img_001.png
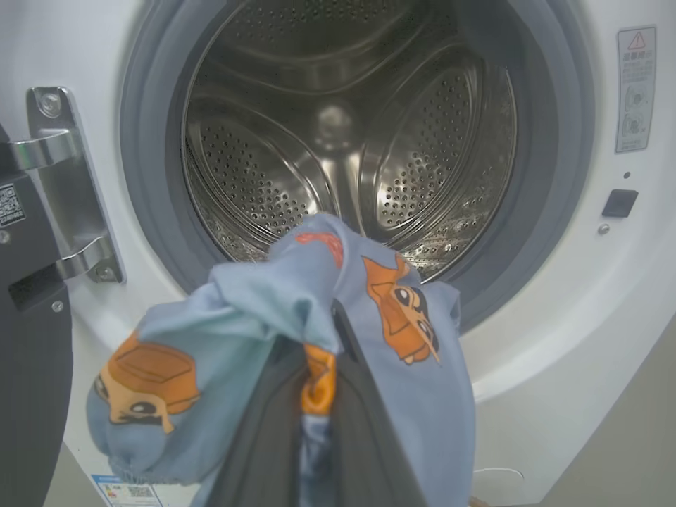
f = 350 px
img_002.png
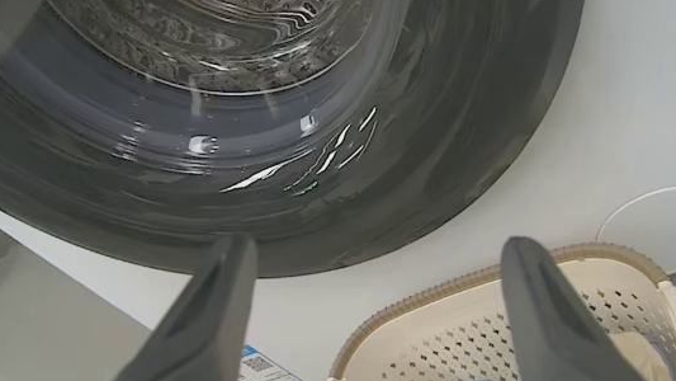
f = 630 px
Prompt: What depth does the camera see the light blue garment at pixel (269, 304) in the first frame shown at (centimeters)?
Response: 8

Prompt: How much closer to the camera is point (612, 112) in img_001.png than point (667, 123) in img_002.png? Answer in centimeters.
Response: 19

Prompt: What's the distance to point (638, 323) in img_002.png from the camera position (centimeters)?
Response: 50

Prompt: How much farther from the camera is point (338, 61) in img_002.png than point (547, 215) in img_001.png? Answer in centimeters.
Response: 18

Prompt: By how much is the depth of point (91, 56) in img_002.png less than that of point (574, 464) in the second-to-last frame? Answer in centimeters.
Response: 9

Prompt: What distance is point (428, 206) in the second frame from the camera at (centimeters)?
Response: 44

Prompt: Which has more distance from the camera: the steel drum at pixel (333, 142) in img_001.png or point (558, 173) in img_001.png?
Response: steel drum at pixel (333, 142) in img_001.png

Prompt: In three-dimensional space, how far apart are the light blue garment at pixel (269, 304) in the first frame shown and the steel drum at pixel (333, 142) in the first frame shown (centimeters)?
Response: 54

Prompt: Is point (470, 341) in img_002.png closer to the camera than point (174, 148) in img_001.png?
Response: No

